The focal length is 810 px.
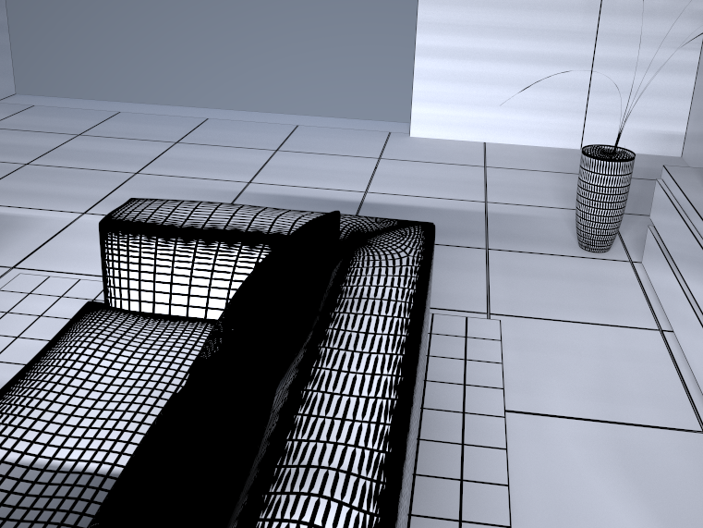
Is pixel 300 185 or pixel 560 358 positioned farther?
pixel 300 185

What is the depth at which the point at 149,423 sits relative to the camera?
1768 millimetres

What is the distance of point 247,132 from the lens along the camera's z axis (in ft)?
16.6

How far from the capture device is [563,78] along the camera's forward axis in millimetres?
4814

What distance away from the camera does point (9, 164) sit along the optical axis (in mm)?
4304

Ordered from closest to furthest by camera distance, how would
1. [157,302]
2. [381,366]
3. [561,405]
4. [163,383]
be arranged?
[381,366] → [163,383] → [157,302] → [561,405]

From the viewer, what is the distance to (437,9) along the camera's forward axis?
4.76m

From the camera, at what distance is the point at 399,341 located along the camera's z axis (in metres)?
1.63

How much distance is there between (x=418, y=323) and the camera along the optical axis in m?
1.71

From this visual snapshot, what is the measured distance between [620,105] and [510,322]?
2.50m

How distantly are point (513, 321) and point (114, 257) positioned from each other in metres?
1.41

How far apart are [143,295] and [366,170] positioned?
7.82ft

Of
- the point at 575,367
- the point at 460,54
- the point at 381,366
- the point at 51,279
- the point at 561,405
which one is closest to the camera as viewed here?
the point at 381,366

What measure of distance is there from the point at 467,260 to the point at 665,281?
0.79 metres

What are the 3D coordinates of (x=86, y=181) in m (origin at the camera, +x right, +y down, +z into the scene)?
(-1.33, -0.41, 4.09)

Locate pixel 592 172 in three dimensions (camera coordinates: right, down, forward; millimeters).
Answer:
(989, -375, 3300)

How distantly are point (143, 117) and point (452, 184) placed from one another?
86.9 inches

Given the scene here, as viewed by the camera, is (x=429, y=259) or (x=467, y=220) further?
(x=467, y=220)

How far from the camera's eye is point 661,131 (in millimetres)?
4859

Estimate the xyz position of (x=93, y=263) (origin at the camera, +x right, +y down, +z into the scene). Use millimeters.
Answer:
(-1008, -6, 3217)

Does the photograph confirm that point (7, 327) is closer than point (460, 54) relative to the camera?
Yes

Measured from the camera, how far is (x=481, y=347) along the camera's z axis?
271 centimetres

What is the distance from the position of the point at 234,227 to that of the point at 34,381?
1.97 feet
